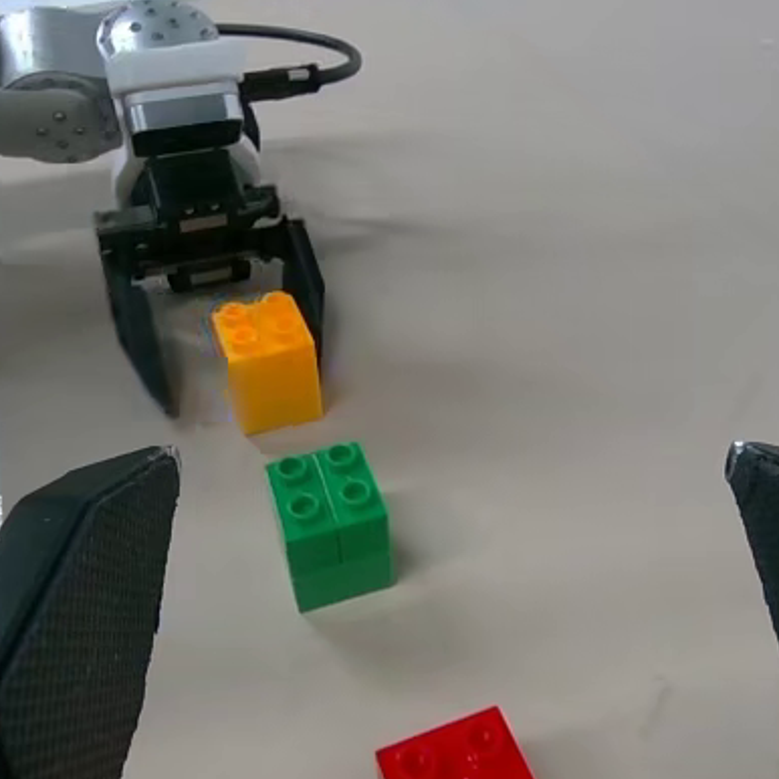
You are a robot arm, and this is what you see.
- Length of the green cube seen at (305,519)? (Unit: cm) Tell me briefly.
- I make the green cube seen at (305,519) about 3.4 centimeters.
